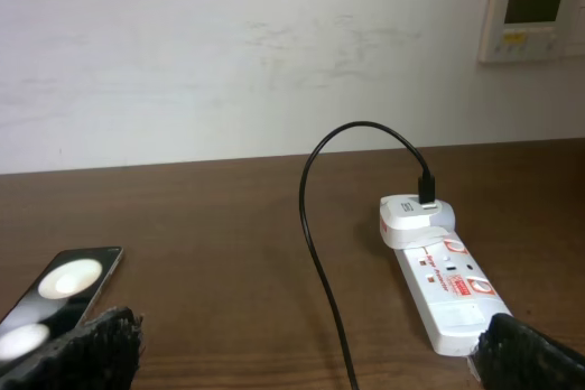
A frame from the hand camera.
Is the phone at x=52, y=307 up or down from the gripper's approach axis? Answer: down
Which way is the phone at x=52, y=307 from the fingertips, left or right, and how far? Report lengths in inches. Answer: left by 9.4
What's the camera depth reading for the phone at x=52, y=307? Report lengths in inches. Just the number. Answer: 12.9
